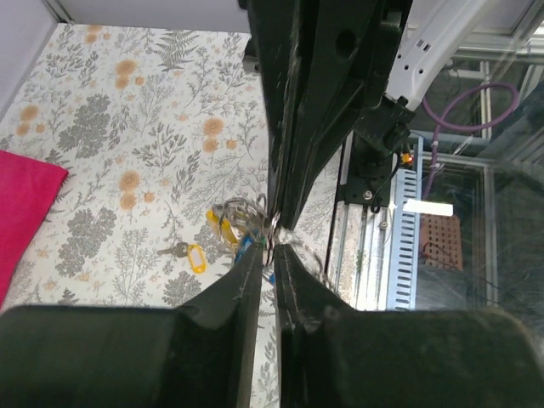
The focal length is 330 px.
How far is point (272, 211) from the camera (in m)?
0.147
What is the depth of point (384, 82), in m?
0.163
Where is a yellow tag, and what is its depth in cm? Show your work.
Pixel: (197, 259)
Opposite edges: (192, 245), (201, 272)
Apparent size = sqrt((201 - 192)^2 + (272 - 245)^2) = 28 px
Real size ≈ 4.7 cm
Depth = focal length * real size / apparent size = 330 * 4.7 / 28 = 55.4 cm
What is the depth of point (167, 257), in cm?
53.3
